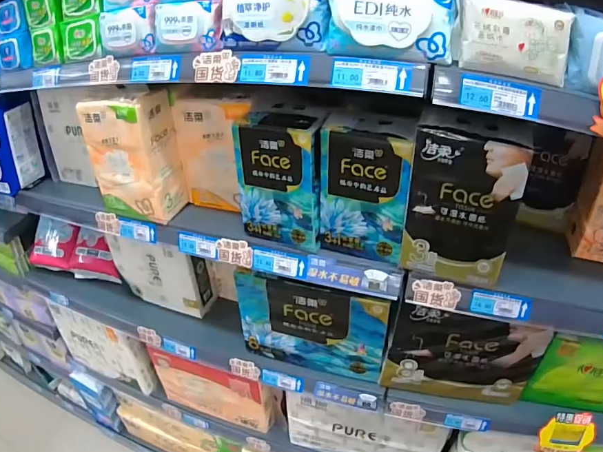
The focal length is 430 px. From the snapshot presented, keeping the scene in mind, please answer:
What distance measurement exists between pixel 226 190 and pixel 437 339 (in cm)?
50.3

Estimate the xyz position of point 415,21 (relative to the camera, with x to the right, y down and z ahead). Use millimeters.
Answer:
(133, -246, 453)

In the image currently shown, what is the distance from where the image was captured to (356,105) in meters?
0.689

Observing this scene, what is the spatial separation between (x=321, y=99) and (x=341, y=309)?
1.291ft

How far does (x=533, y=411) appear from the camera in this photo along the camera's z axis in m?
0.796

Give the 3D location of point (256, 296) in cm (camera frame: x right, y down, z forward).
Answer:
(-9.4, 14.6, 86.7)

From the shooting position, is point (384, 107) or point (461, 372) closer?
point (384, 107)

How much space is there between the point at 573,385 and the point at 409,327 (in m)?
0.420

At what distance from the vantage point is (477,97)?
466mm

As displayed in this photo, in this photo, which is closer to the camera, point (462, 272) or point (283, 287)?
point (462, 272)

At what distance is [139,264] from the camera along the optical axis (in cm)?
104.5

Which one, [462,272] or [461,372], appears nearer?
[462,272]

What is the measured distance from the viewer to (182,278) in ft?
3.331

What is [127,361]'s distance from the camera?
4.038 feet

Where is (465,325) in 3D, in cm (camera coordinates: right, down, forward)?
(30.4, 18.5, 73.4)

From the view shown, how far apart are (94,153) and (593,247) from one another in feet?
3.211

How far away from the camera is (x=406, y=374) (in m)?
0.841

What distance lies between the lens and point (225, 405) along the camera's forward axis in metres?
1.197

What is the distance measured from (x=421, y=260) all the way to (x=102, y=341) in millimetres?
1076

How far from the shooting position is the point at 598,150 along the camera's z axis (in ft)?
2.018

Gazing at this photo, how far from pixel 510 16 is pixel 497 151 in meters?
0.178
